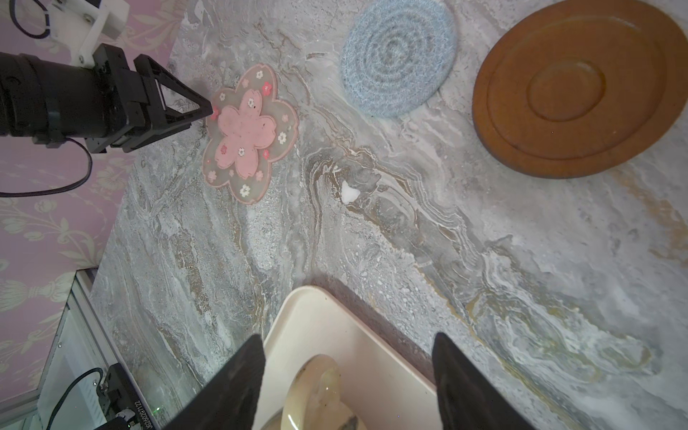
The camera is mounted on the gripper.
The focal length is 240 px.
Q1. Quick one: is the pink flower coaster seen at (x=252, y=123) leftward of the tool tip? (Y/N)
A1. Y

Q2. Compared with the jaws, is the brown disc on the left or the right?
A2. From what I can see, right.

Q3. Distance the end effector must still advance to draw even with the brown disc?
A3. Looks like 109 mm.

Q4. Along the approach direction, how far must the gripper still advance to reach the pink flower coaster?
A4. The pink flower coaster: 241 mm.

